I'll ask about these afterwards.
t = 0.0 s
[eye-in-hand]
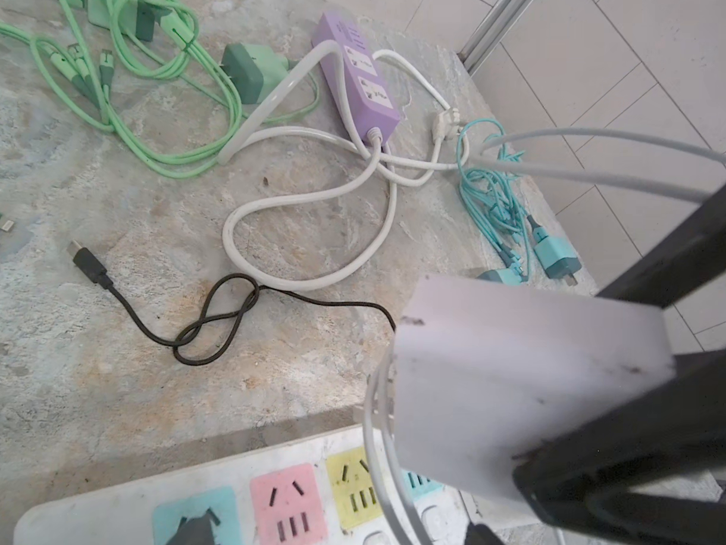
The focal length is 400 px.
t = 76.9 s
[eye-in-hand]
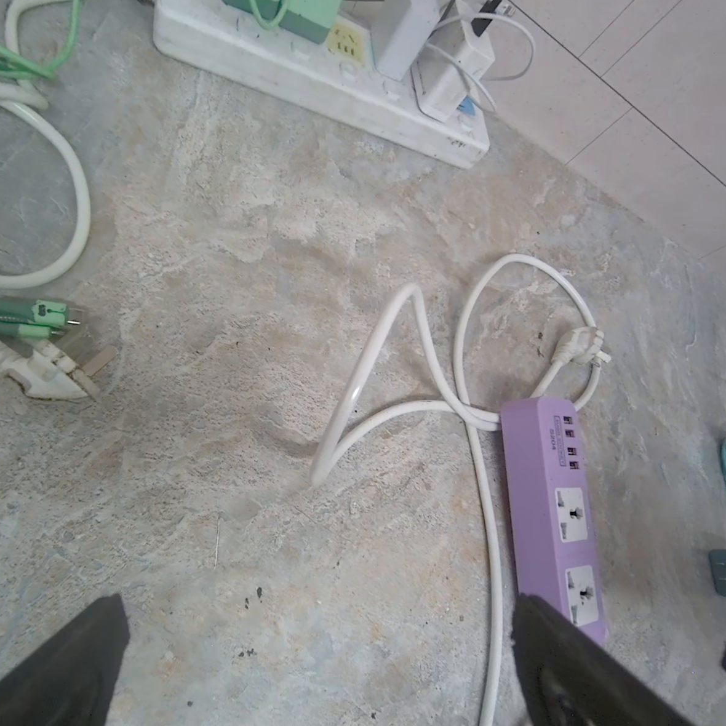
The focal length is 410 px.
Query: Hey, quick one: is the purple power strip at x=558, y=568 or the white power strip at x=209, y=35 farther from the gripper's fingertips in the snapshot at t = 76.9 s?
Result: white power strip
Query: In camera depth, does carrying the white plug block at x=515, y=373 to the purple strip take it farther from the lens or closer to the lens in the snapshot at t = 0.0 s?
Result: farther
